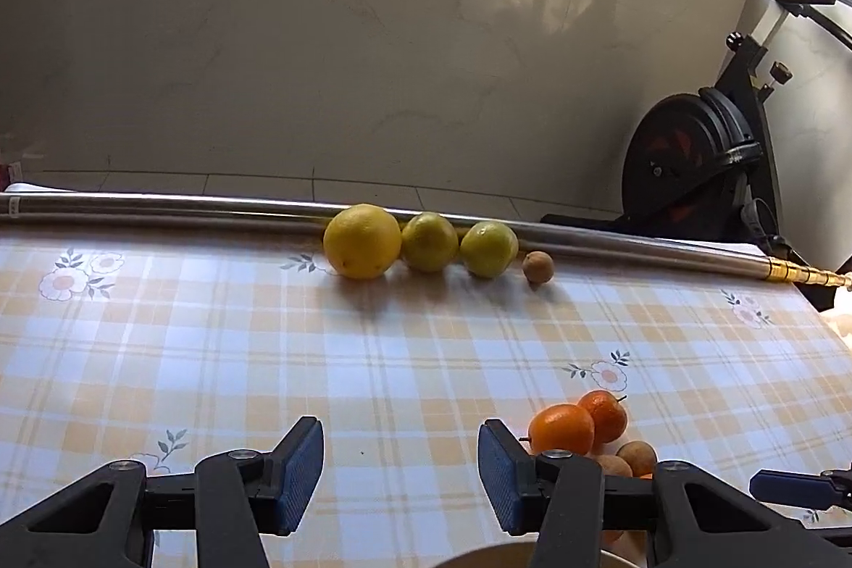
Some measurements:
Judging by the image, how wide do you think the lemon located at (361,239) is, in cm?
5.7 centimeters.
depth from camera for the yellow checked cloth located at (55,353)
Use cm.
29.5 centimeters.
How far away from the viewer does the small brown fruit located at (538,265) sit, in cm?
44.2 centimeters.
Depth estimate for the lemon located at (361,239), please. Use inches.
15.1 inches.
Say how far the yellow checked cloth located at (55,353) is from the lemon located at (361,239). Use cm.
22.5 centimeters.
